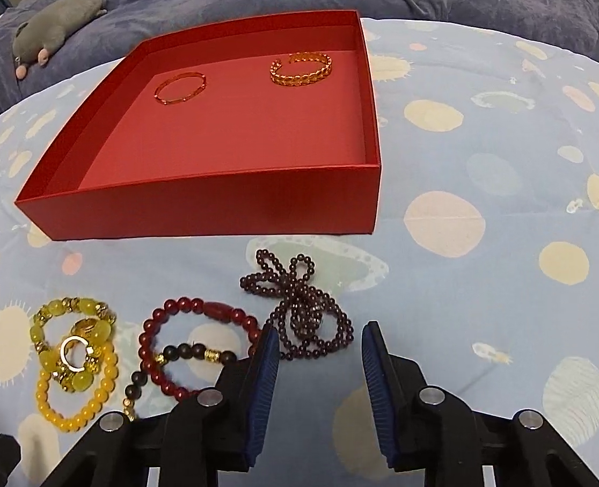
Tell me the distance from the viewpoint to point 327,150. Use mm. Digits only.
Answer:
218
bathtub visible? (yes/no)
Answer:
No.
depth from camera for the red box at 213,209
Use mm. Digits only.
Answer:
167
